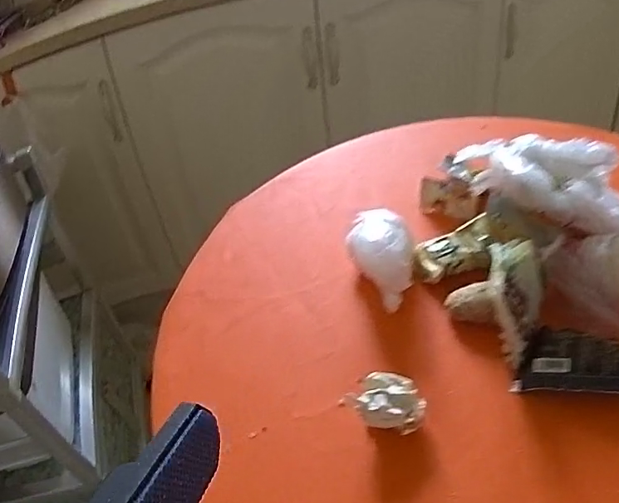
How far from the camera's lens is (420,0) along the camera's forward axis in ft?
3.215

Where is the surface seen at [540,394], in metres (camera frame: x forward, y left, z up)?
(0.318, -0.154, -0.099)

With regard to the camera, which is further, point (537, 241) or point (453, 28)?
point (453, 28)

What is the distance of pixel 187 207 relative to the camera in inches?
48.96

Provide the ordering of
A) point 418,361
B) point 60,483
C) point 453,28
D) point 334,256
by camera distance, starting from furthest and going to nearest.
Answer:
point 453,28 → point 60,483 → point 334,256 → point 418,361

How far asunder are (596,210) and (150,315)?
129.5cm

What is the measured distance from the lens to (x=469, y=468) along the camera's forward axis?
293 mm

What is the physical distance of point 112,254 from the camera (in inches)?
50.57

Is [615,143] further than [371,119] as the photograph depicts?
No

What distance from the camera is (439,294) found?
40.0cm

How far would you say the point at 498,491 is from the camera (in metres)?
0.277

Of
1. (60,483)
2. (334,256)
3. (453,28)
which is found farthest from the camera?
(453,28)

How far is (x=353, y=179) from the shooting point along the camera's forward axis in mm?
536

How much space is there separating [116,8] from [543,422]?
1.063 metres

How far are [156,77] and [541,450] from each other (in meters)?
1.006

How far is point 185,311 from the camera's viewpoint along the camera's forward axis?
17.30 inches

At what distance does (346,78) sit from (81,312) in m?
0.782

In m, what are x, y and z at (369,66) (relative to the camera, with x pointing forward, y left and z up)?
(1.070, -0.116, 0.399)

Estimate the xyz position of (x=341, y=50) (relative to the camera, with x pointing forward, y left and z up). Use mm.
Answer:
(1041, -52, 424)

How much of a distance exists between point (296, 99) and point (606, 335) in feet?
2.962

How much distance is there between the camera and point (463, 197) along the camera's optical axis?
45.1 cm

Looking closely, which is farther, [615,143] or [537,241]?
[615,143]

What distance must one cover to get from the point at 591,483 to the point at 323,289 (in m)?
0.255
